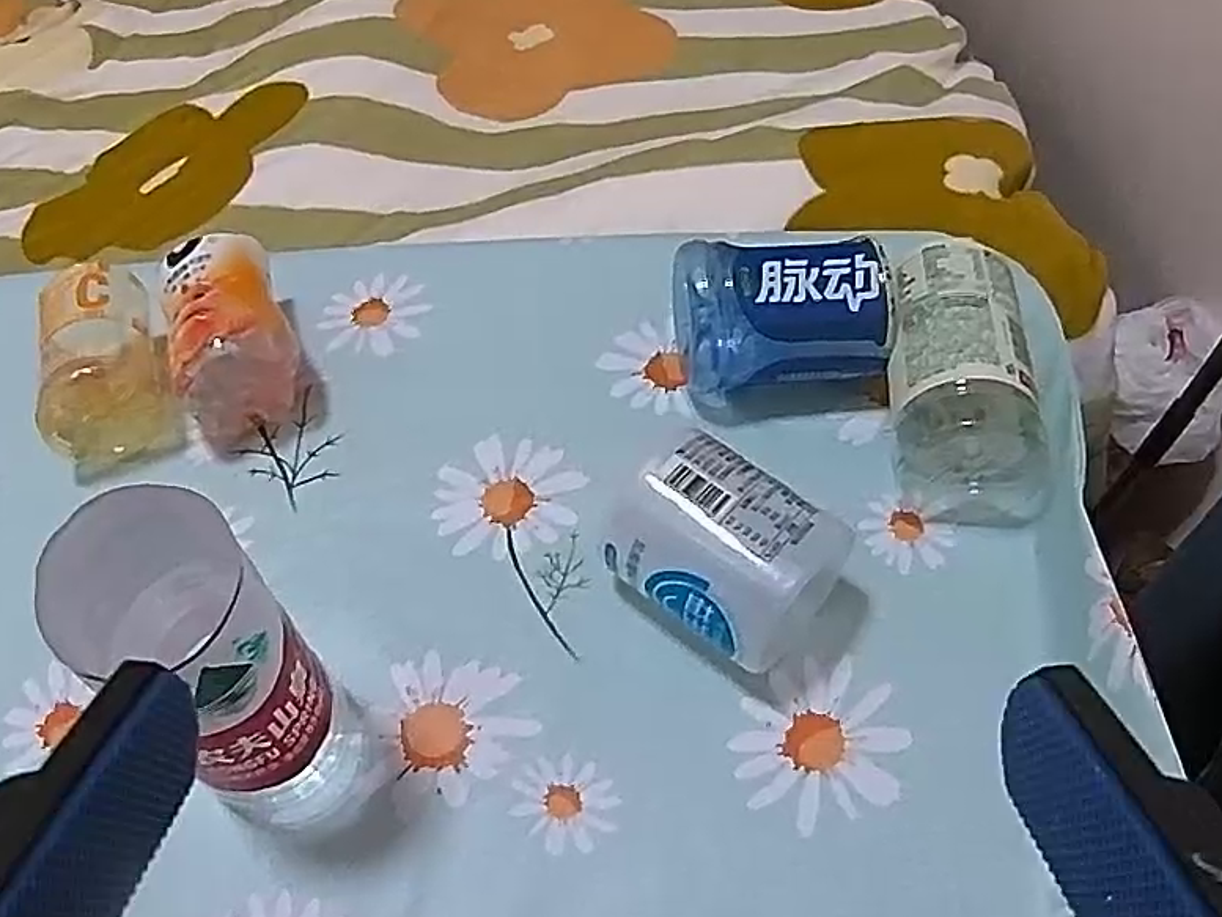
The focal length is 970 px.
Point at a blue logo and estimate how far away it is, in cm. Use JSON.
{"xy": [680, 590], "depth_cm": 31.6}
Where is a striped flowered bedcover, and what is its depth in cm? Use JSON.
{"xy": [670, 36], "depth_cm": 94.7}
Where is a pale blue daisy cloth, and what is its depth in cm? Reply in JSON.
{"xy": [618, 881], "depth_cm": 29.2}
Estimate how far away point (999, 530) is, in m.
0.371
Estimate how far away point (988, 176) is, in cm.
61.1
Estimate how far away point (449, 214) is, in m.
0.754
